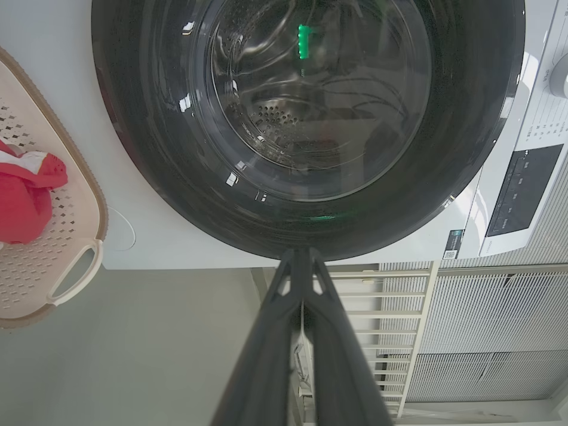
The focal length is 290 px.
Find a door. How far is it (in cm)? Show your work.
Pixel: (157, 150)
Edge pixels: (116, 130), (500, 130)
Apparent size = 500 − 116 = 384 px
Real size ≈ 46.9 cm
Distance from the camera = focal length × real size / apparent size = 290 × 46.9 / 384 = 35.4 cm
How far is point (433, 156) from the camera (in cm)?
37.5
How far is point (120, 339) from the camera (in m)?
0.648
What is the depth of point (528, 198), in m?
0.446
